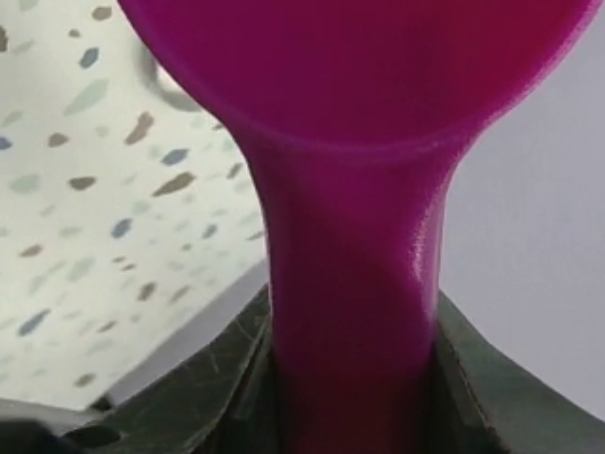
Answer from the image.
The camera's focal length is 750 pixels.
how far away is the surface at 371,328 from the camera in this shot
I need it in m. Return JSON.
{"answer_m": 0.099}
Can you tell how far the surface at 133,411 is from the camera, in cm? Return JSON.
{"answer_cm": 8.5}
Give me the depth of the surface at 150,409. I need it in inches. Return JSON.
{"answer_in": 3.3}
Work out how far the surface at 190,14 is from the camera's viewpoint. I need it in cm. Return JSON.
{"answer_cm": 8.3}
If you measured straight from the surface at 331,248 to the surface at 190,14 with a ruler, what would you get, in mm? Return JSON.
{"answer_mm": 32}
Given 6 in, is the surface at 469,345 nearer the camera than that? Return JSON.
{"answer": true}
